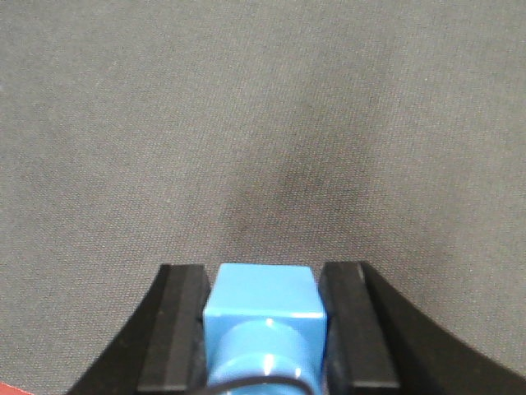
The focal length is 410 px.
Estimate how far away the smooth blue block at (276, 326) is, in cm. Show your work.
Physical span ≈ 2.7 cm
Edge pixels: (204, 321), (326, 331)
Span in the image = √((326 - 204)² + (331 - 321)²) = 122 px
Distance = focal length × physical span / span in the image = 410 × 2.7 / 122 = 9.1 cm
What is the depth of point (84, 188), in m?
0.29
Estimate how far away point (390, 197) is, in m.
0.28
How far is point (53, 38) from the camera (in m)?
0.32
